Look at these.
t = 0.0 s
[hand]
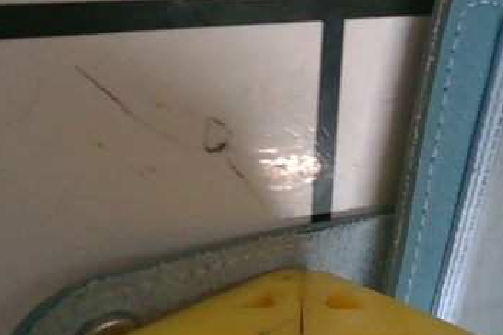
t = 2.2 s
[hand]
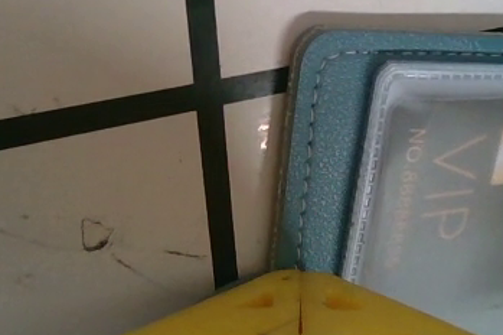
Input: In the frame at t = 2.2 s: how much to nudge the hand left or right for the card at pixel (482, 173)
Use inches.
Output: Roughly 1.3 inches right for the card at pixel (482, 173).
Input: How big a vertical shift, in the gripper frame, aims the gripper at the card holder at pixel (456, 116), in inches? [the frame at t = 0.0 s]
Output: Target offset 1.2 inches up.
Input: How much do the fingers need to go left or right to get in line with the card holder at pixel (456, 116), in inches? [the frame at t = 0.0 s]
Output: Best guess: 1.0 inches right.
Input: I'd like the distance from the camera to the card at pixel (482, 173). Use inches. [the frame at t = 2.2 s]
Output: Around 4.0 inches.
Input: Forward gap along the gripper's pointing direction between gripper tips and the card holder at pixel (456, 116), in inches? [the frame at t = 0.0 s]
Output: 0.4 inches ahead.
